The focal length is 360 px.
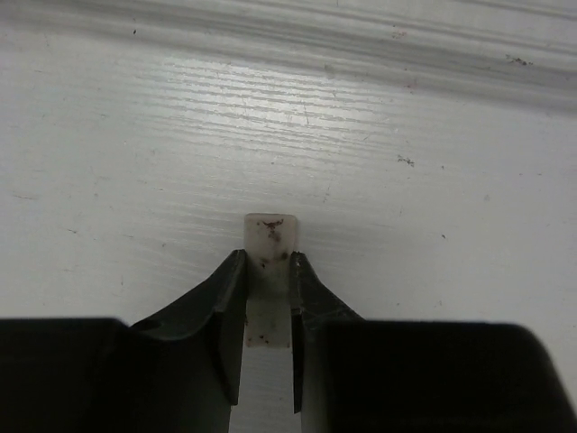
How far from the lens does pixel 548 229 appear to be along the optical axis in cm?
15.4

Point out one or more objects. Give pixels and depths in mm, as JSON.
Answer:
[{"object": "small white block", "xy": [270, 230], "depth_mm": 145}, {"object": "table", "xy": [135, 135], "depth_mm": 146}]

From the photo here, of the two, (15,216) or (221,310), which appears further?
(15,216)

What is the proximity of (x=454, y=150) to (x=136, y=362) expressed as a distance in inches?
5.93

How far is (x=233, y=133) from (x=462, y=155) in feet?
0.318

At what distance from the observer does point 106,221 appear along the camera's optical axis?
0.492ft

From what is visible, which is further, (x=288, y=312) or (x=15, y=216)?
(x=15, y=216)

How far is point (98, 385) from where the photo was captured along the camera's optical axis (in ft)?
0.102

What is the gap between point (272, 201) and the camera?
15.0 centimetres

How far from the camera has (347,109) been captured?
146 mm

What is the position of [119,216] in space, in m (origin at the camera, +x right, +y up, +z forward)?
(-0.069, 0.002, 0.150)

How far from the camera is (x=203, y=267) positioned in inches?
6.03

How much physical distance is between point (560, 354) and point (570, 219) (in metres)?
0.062

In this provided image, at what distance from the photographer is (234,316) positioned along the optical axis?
0.264 ft

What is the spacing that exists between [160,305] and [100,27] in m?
0.117

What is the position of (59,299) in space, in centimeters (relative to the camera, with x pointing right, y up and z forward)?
(-9.7, -3.5, 15.4)

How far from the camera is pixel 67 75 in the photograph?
14.2cm
